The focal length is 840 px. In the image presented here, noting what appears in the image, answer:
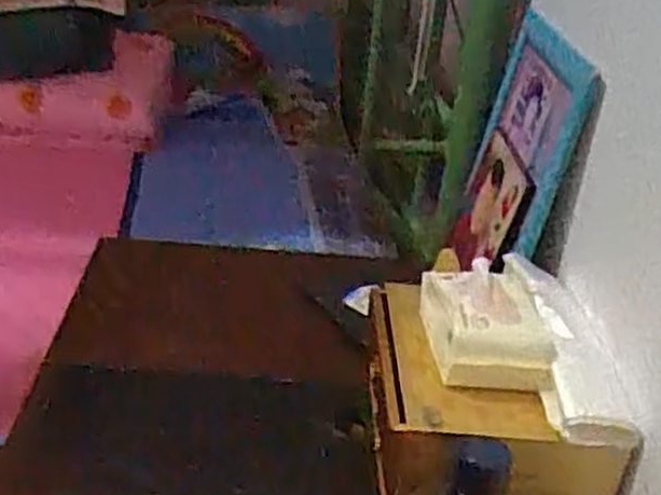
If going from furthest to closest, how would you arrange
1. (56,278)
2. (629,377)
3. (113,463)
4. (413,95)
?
(56,278), (113,463), (413,95), (629,377)

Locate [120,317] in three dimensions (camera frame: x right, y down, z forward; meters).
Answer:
(-0.410, 0.136, 1.612)

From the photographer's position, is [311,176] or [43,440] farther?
[311,176]

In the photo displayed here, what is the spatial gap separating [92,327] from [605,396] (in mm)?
1053

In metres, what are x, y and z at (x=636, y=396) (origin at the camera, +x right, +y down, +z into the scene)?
(0.339, 0.165, 0.949)

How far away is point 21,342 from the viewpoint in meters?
1.76

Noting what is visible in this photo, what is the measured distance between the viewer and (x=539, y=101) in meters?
1.27

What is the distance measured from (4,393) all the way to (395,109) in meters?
0.99

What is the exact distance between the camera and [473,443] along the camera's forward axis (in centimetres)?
85.5

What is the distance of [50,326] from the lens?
1.78 m

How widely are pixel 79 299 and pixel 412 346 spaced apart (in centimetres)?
81.9

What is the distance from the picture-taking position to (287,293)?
1453mm

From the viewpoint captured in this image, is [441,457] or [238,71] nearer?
[441,457]

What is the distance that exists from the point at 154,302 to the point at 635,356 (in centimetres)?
94.6

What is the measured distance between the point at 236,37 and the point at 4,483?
4.790 feet

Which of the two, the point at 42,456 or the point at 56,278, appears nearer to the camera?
the point at 42,456

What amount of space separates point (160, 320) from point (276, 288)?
0.921ft

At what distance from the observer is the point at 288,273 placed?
1.48 m

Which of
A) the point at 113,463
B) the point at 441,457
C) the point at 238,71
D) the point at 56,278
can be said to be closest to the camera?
the point at 441,457

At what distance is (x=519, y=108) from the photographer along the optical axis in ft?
4.33

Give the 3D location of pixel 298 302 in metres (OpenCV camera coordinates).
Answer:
(-0.056, 0.095, 1.452)

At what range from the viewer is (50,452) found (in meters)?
1.71

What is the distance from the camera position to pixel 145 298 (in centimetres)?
161.3
